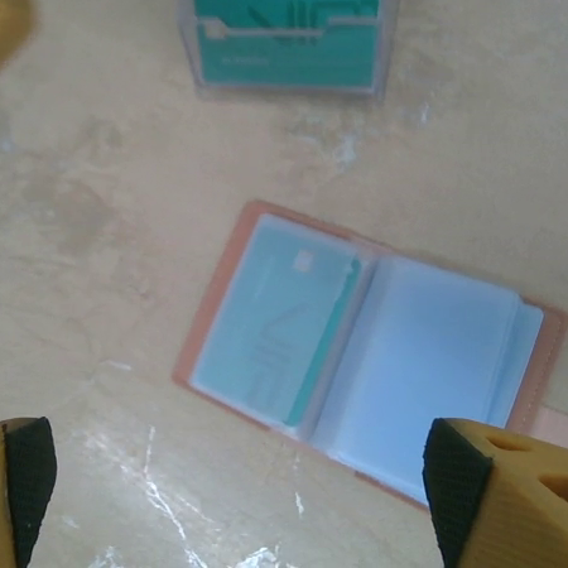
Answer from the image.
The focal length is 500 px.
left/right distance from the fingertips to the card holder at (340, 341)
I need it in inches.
Right by 1.9in.
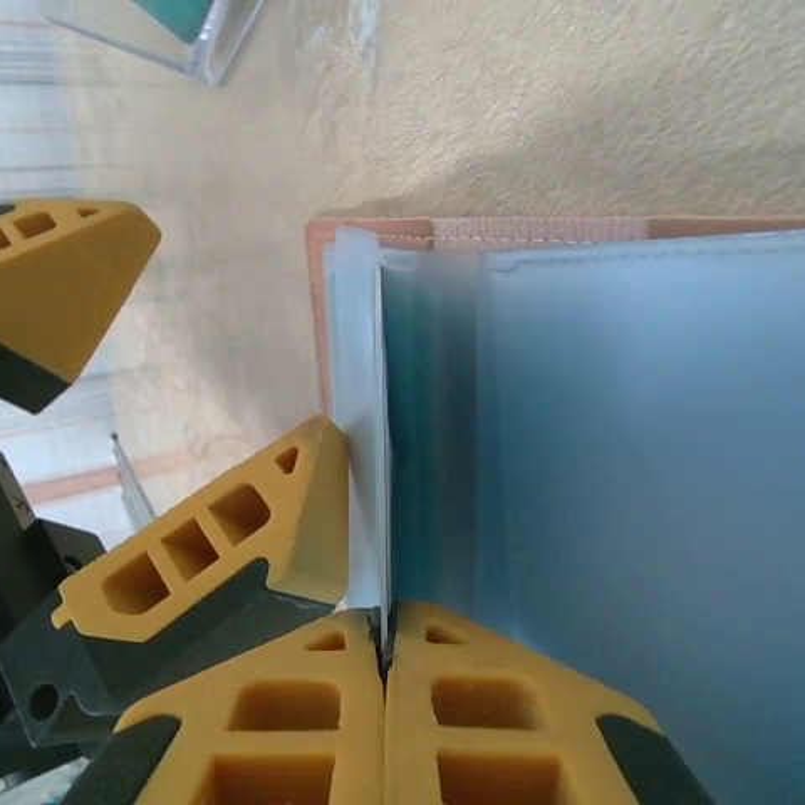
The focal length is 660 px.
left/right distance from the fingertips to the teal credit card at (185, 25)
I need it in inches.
Left by 2.3in.
